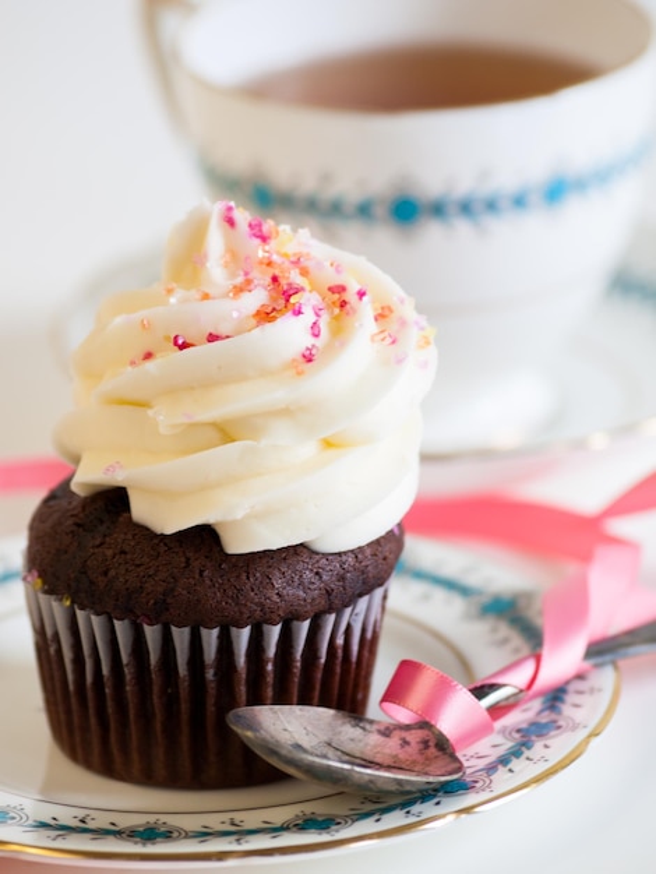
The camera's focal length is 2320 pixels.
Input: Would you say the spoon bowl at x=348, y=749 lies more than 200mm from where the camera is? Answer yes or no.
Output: Yes
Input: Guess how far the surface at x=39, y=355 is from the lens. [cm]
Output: The surface at x=39, y=355 sits 57.2cm from the camera.
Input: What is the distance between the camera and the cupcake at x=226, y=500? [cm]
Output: The distance between the lens and the cupcake at x=226, y=500 is 36.7cm.
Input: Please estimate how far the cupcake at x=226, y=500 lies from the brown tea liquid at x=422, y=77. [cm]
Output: The direct distance between the cupcake at x=226, y=500 and the brown tea liquid at x=422, y=77 works out to 21.3cm.
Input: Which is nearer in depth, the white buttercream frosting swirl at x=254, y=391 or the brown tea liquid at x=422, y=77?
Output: For the white buttercream frosting swirl at x=254, y=391 versus the brown tea liquid at x=422, y=77, closer to the camera is the white buttercream frosting swirl.
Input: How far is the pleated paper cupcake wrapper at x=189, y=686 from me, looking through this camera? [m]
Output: Measured from the camera, the pleated paper cupcake wrapper at x=189, y=686 is 0.380m away.
